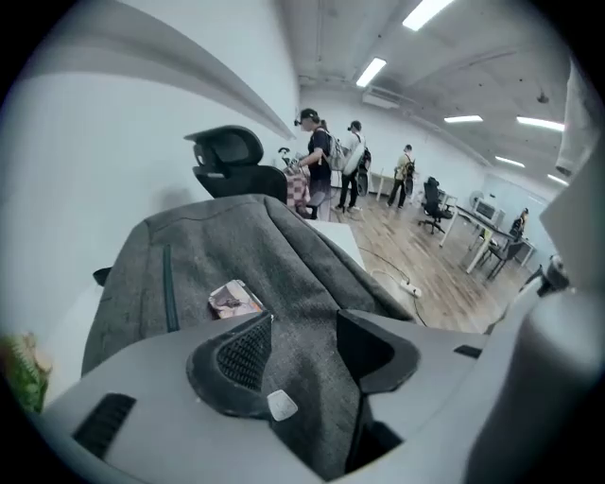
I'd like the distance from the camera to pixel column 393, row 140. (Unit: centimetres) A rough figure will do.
312 centimetres
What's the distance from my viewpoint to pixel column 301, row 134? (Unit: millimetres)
3729 millimetres
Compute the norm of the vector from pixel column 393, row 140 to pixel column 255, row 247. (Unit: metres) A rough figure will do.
4.82 metres
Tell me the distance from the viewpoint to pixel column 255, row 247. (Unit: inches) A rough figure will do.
7 inches
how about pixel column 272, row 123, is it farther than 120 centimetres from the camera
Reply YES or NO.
YES
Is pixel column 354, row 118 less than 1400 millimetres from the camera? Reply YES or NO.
NO
